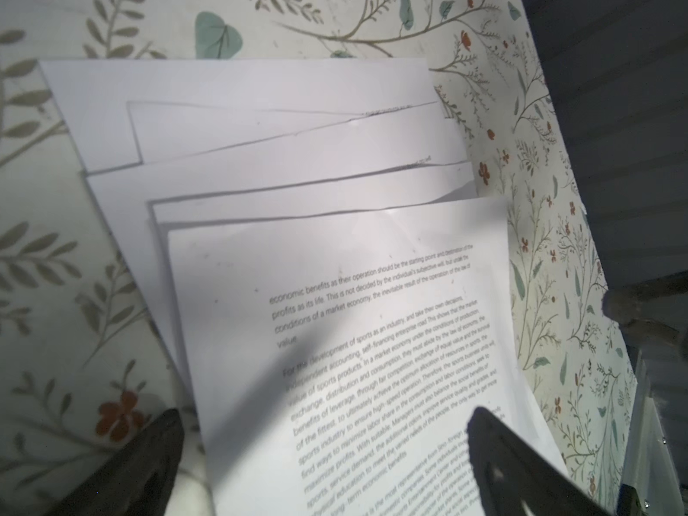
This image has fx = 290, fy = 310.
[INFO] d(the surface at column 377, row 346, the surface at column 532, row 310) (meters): 0.19
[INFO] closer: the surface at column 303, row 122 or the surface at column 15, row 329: surface at column 15, row 329
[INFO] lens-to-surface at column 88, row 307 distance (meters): 0.08
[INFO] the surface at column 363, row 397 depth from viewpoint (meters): 0.14
